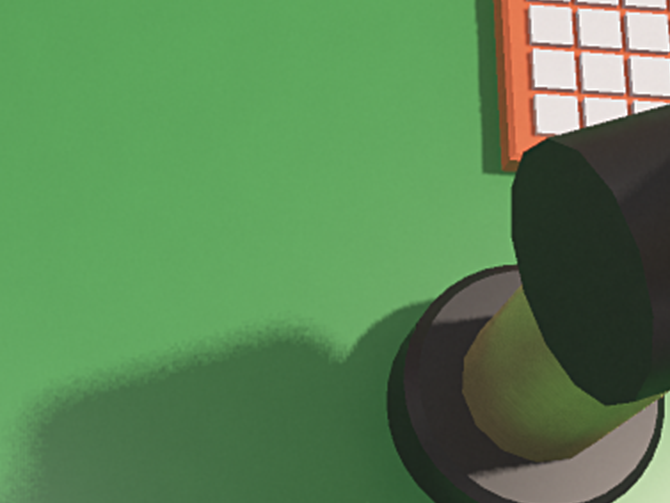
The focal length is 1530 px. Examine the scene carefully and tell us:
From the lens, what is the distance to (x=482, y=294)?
531 millimetres

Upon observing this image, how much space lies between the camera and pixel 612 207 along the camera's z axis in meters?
0.36

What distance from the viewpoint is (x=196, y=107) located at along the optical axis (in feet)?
1.89

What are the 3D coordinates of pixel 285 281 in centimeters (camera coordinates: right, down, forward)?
(-1.8, 1.1, 55.6)

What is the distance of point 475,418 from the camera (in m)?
0.51

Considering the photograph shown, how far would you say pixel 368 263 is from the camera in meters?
0.56

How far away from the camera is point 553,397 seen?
0.46 metres

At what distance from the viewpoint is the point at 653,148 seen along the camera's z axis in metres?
0.37

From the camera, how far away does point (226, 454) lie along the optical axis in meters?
0.53

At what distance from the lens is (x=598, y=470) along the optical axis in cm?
51.5
